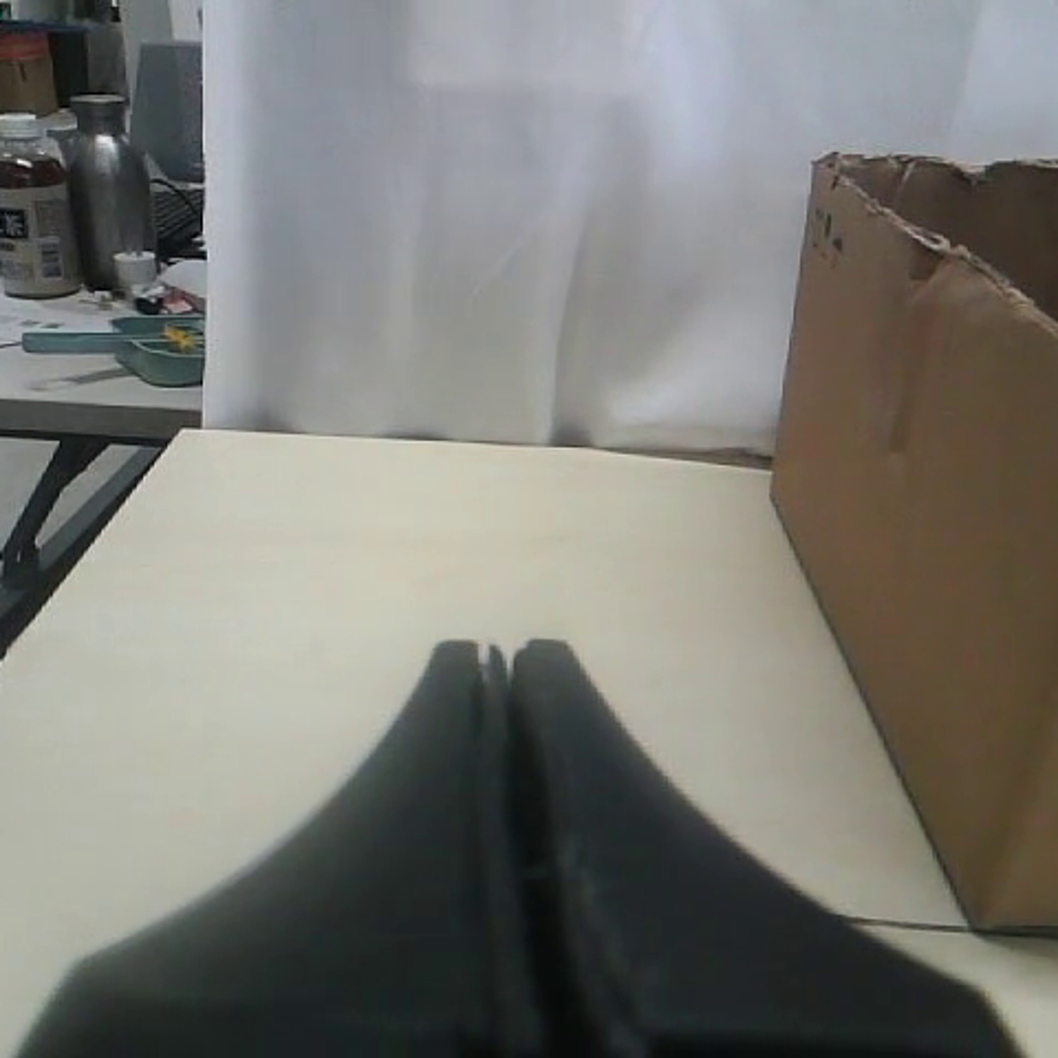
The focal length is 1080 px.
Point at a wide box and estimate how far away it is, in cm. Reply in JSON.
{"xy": [1006, 576], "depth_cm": 35.5}
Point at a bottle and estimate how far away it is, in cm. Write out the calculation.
Position in the image: (34, 206)
Edges: (17, 114), (43, 298)
Span in pixels = √((43 - 17)² + (298 - 114)²) = 186 px
Actual span ≈ 17.1 cm
Distance = focal length · actual span / span in pixels = 1080 · 17.1 / 186 = 99.3 cm
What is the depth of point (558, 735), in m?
0.094
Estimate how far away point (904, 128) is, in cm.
63.3
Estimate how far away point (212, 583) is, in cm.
56.2
